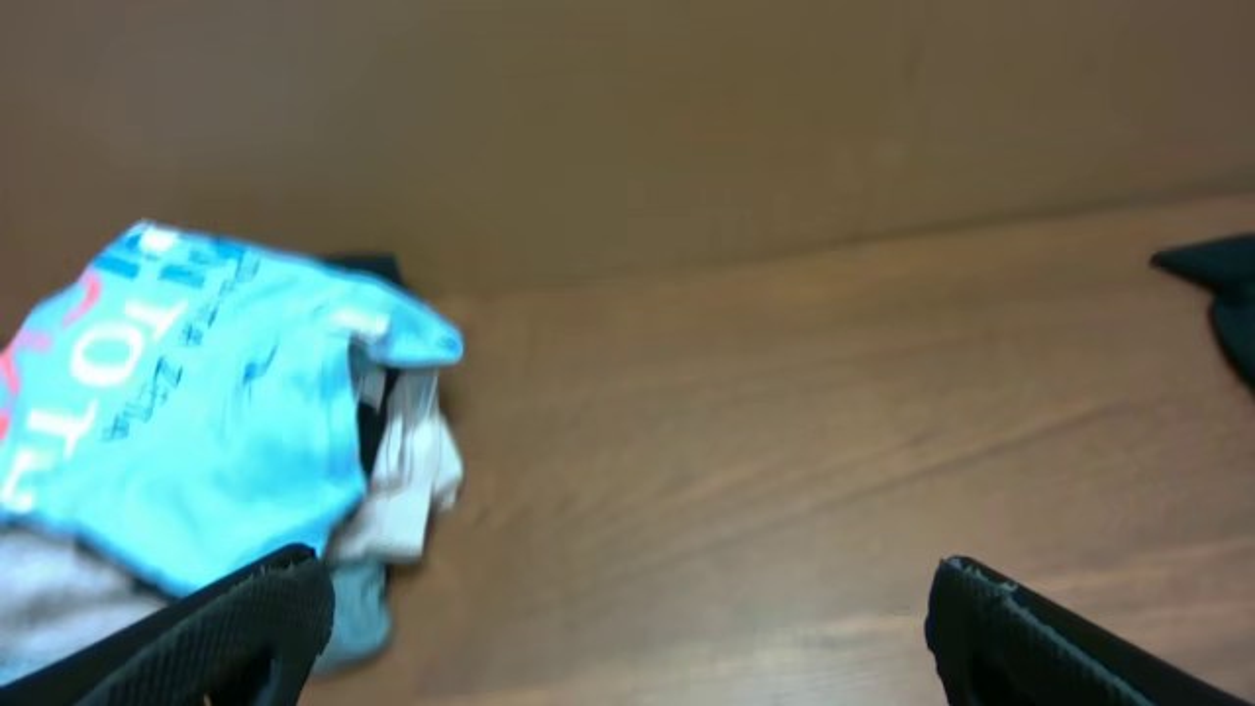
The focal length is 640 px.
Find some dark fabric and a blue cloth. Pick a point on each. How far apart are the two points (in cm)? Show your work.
Dark fabric: at (1212, 263), depth: about 60.1 cm
Blue cloth: at (181, 461), depth: about 33.3 cm
Difference in the image plane: about 80.6 cm
Depth difference = 60.1 - 33.3 = 26.8 cm
Distance = sqrt(difference in the image plane^2 + depth difference^2) = sqrt(80.6^2 + 26.8^2) = 84.9 cm
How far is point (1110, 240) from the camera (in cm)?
65.7
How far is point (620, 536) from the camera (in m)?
0.419
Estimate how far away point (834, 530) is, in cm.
41.7
